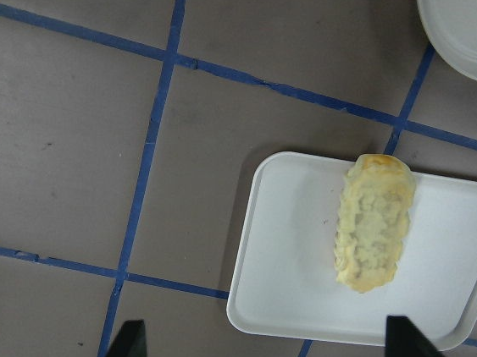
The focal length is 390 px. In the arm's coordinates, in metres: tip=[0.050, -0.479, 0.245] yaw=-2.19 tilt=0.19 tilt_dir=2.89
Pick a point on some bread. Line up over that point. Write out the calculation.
Bread: pixel (378, 193)
Going straight down, the gripper lands at: (228, 171)
Gap right in the picture ≈ 0.136 m
Gap up in the picture ≈ -0.014 m
Picture right, in the arm's axes = (cos(yaw), sin(yaw)) = (cos(-2.19), sin(-2.19)) = (-0.580, -0.814)
Picture up, in the arm's axes = (-sin(yaw), cos(yaw)) = (0.814, -0.580)
Move = gap right × picture right + gap up × picture up = 0.136 × (-0.580, -0.814) + (-0.014) × (0.814, -0.580) = (-0.090, -0.103) m
New position = tip + move = (0.050, -0.479) + (-0.090, -0.103) = (-0.040, -0.582) m
Distance to move = √((-0.090)² + (-0.103)²) = 0.137 m
Lined up to begin with (within 0.02 m)? 0.137 ≥ 0.02, so no
